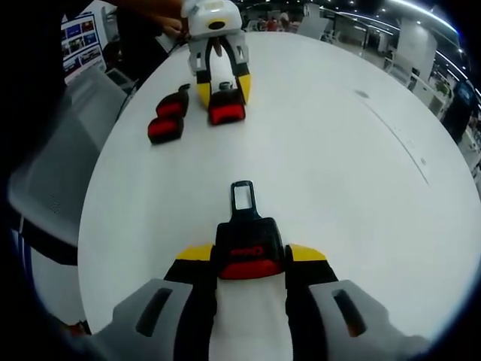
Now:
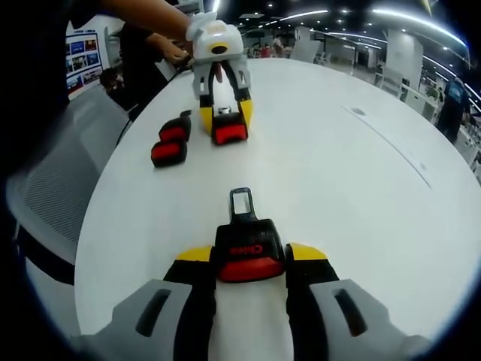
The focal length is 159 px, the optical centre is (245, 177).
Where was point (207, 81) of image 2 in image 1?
[203, 57]
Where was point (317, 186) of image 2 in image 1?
[310, 169]
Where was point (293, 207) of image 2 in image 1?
[284, 190]
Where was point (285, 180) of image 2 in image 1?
[279, 161]
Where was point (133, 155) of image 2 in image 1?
[131, 132]
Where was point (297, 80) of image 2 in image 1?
[303, 56]
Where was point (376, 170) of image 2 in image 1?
[374, 159]
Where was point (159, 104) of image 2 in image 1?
[159, 78]
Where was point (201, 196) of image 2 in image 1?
[195, 174]
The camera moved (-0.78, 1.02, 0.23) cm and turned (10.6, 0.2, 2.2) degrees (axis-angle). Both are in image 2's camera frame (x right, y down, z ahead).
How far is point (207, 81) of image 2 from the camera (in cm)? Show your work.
Match in image 1: (203, 57)
Lens distortion: too large to triangulate
Depth by eye ≈ 22.1 cm
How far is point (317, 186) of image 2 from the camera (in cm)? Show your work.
Match in image 1: (310, 169)
Lens distortion: too large to triangulate
Depth by eye ≈ 17.0 cm
